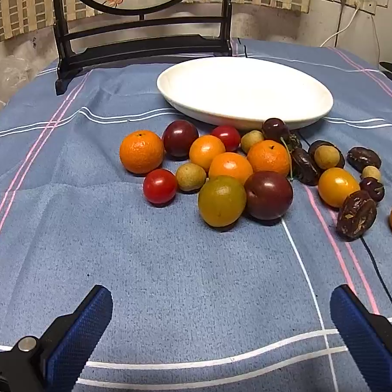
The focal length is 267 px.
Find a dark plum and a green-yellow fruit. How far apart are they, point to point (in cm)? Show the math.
Dark plum: pixel (268, 195), depth ≈ 20.5 cm
Green-yellow fruit: pixel (221, 200), depth ≈ 19.6 cm
Offset across the image ≈ 3.6 cm
Depth offset = 20.5 − 19.6 = 0.9 cm
Total distance = √(offset across the image² + depth offset²) = √(3.6² + 0.9²) = 3.7 cm
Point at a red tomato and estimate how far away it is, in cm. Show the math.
Pixel: (159, 186)
Opposite edges: (160, 168), (160, 206)
Apparent span = 206 − 168 = 38 px
True span ≈ 3.2 cm
Distance from the camera = focal length × true span ÷ apparent span = 267 × 3.2 ÷ 38 = 22.5 cm
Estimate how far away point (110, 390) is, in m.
0.12
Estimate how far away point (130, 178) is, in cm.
25.3
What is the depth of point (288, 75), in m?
0.41
